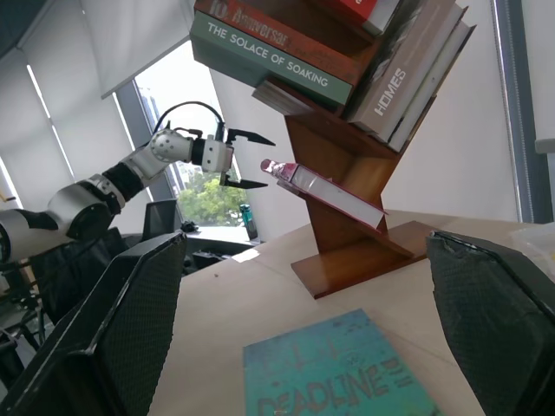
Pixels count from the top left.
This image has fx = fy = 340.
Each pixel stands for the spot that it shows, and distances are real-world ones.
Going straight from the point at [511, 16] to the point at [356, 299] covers 72.1 centimeters.
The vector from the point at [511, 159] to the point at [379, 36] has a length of 51.2 centimeters.
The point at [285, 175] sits 47.2 centimeters from the camera.
